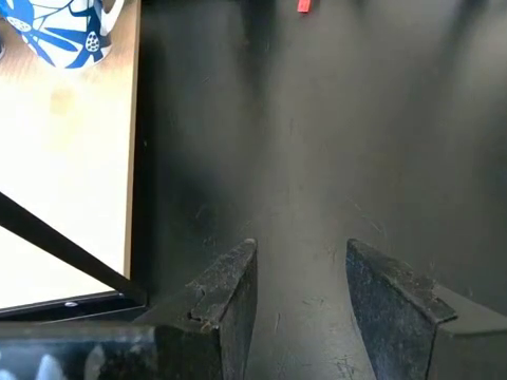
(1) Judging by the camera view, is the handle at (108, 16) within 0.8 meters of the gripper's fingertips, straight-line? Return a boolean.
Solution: true
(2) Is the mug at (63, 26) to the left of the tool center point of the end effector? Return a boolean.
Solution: true
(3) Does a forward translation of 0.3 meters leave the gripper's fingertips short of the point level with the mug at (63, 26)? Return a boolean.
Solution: false
